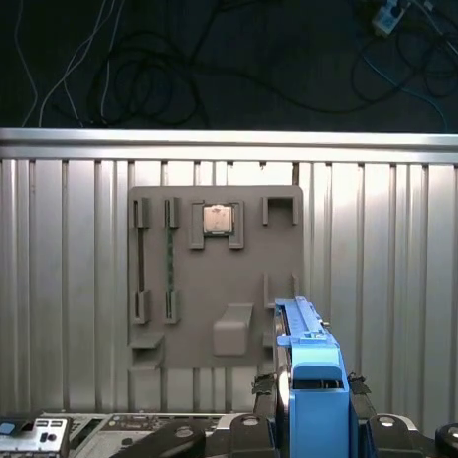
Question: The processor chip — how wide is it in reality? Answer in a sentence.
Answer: I'd put it at 1.4 inches.

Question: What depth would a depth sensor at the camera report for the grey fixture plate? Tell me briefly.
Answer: Approximately 18.4 inches.

